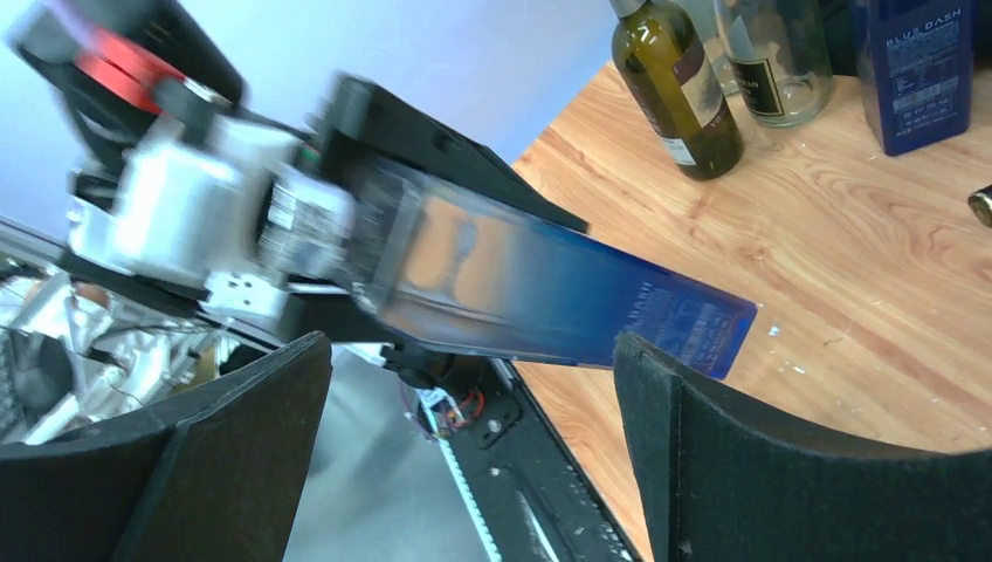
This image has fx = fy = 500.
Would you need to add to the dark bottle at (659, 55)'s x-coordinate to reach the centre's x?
No.
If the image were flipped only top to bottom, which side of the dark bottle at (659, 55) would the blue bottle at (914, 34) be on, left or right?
Right.
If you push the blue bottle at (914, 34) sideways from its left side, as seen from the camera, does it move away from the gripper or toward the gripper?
Away from the gripper.
